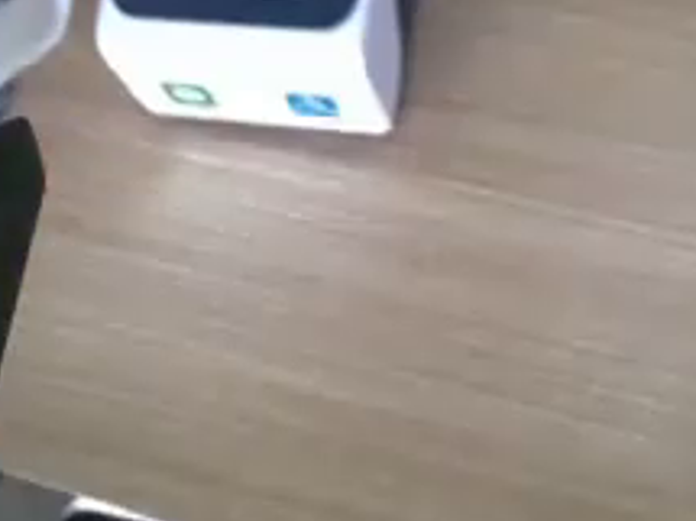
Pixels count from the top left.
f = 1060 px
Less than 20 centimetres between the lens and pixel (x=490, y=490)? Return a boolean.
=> False
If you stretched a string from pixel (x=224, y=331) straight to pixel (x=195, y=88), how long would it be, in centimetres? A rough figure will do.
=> 8 centimetres
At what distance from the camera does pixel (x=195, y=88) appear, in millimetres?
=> 352 millimetres
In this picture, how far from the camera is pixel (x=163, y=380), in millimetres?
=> 356 millimetres
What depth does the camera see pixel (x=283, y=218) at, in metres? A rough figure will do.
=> 0.36 metres
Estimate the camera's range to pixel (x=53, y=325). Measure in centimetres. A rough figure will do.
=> 37 centimetres
